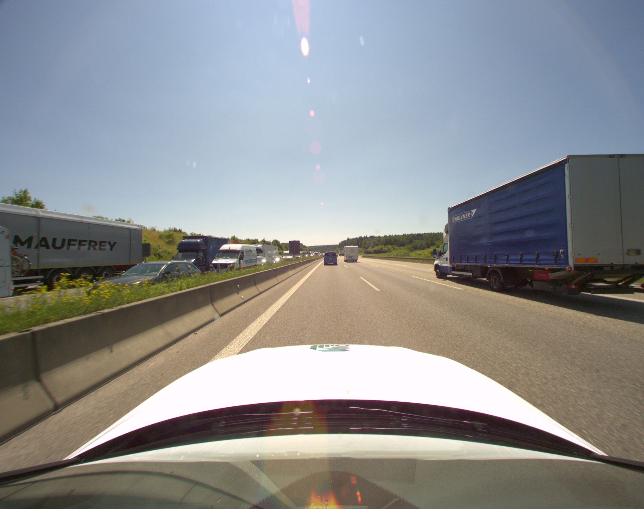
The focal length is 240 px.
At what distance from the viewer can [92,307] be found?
3148mm

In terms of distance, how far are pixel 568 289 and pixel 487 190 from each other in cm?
438

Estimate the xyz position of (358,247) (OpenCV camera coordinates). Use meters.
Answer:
(5.67, -1.04, 43.14)

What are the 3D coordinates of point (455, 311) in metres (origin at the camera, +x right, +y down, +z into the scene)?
(3.27, 1.45, 6.10)

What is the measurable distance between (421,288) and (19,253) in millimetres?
14584

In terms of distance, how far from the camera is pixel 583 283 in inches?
267

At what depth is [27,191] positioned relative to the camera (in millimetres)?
26275

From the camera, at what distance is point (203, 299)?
5.56 meters

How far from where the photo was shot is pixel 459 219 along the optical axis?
11.5 metres

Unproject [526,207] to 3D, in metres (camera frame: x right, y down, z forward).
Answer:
(6.37, -1.44, 7.68)

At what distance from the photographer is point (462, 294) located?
8.57m

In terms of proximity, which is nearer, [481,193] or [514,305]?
[514,305]

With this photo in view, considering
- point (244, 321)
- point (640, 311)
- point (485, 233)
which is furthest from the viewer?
point (485, 233)

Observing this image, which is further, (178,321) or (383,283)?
(383,283)

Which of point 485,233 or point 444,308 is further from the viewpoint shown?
point 485,233

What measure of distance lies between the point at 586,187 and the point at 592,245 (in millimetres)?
1411

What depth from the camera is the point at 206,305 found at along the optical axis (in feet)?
18.4

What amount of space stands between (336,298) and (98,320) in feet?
19.8

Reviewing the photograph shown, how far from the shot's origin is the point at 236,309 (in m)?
6.59

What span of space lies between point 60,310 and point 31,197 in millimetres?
38240

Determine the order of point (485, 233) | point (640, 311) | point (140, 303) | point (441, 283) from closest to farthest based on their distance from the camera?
1. point (140, 303)
2. point (640, 311)
3. point (485, 233)
4. point (441, 283)

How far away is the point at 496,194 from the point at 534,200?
175cm

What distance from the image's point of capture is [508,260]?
8.37 metres
